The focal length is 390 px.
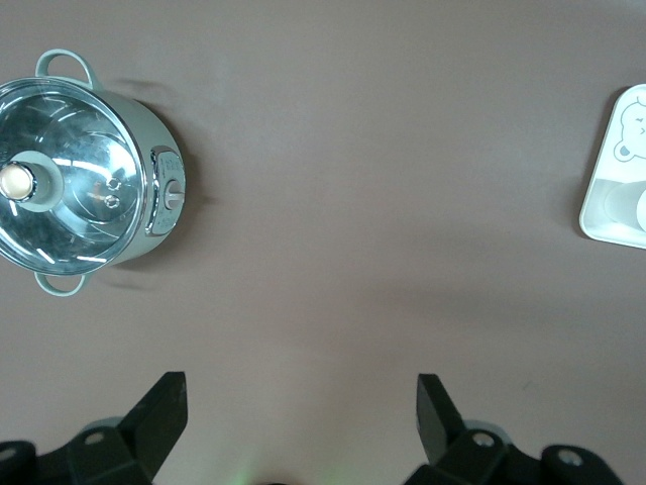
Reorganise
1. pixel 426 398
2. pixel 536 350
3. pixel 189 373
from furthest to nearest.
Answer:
pixel 189 373 → pixel 536 350 → pixel 426 398

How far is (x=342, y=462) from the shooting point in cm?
68.1

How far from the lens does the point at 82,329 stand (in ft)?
2.166

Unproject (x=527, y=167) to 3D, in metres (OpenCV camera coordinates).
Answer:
(0.297, -0.117, 0.573)

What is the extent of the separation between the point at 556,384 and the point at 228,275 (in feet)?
1.845

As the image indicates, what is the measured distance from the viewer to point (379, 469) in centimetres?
67.9

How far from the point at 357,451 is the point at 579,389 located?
0.382 meters

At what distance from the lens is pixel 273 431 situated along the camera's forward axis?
2.222ft

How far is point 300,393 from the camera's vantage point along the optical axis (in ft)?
2.168

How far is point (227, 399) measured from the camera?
67.0cm

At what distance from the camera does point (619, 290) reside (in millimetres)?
600

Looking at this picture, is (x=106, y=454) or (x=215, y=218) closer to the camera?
(x=106, y=454)

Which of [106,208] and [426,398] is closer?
[426,398]

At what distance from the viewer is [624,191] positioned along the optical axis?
54.2 centimetres

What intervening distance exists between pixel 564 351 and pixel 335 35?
1.967 ft

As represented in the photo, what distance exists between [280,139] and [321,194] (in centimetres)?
10.2

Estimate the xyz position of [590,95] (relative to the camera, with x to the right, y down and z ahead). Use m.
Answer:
(0.376, -0.215, 0.550)
